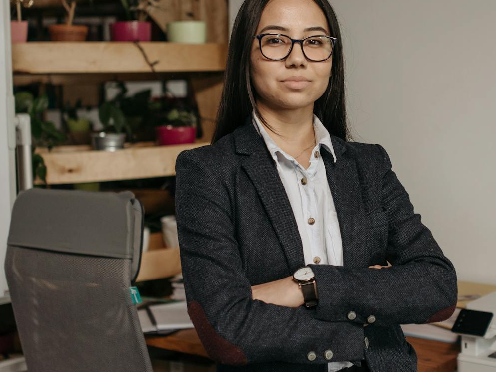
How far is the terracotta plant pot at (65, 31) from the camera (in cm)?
305.5
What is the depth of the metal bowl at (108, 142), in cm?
303.7
